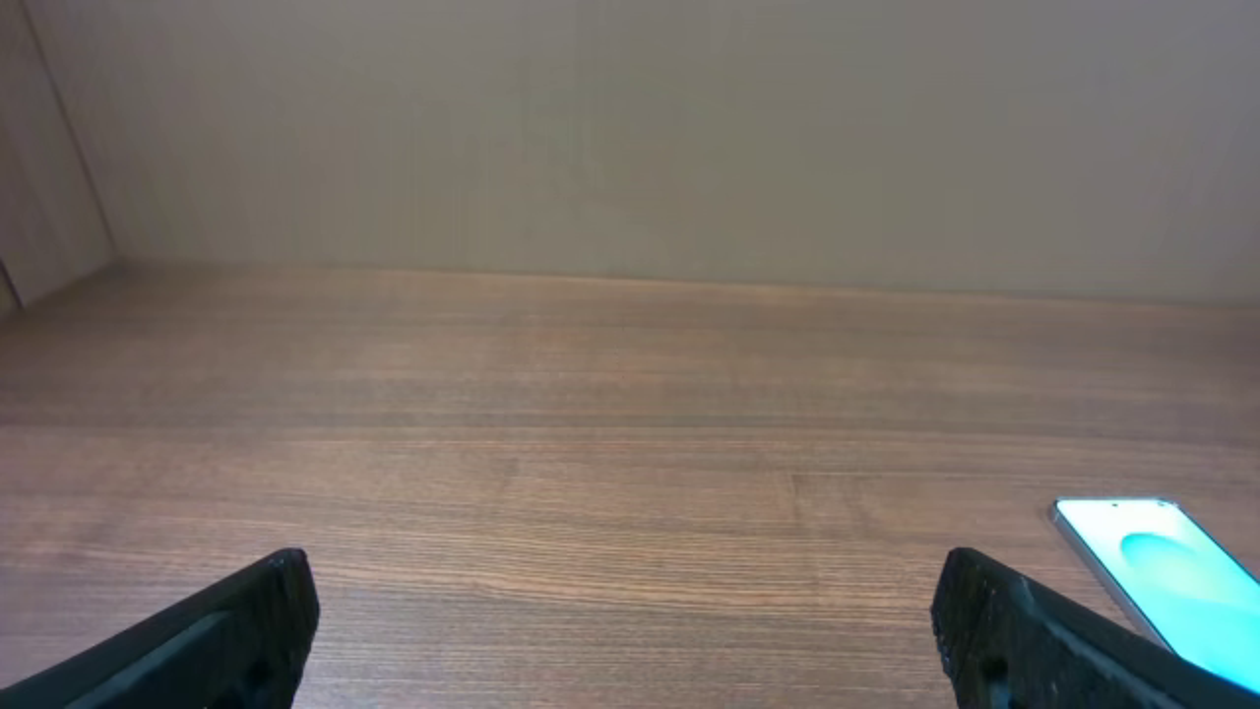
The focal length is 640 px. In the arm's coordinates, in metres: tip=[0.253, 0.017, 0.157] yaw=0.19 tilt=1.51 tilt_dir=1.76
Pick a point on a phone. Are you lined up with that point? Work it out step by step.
Phone: at (1178, 583)
Going straight down, the gripper lands: below the image
Error right in the image ≈ 0.270 m
Error up in the image ≈ 0.145 m
Image right, in the arm's axes = (cos(yaw), sin(yaw)) = (cos(0.19), sin(0.19)) = (0.982, 0.189)
Image up, in the arm's axes = (-sin(yaw), cos(yaw)) = (-0.189, 0.982)
Move = error right × image right + error up × image up = 0.270 × (0.982, 0.189) + 0.145 × (-0.189, 0.982) = (0.238, 0.193) m
Target = tip + move = (0.253, 0.017) + (0.238, 0.193) = (0.491, 0.210) m
Distance to move = √(0.238² + 0.193²) = 0.306 m
Lined up (within 0.02 m)? 0.306 ≥ 0.02, so no
